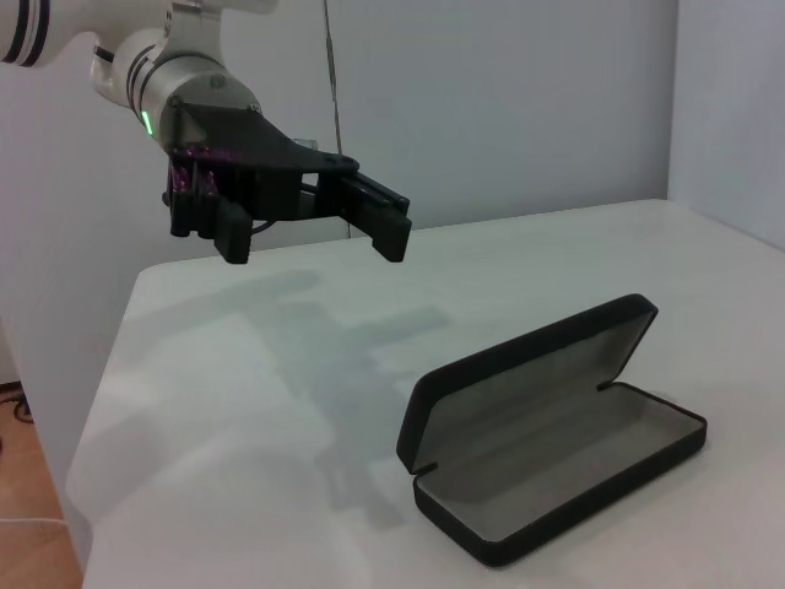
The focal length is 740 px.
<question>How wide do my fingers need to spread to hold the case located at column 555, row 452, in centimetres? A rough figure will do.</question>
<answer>10 centimetres.</answer>
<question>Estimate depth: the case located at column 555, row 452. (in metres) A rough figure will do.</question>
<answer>0.43 metres.</answer>
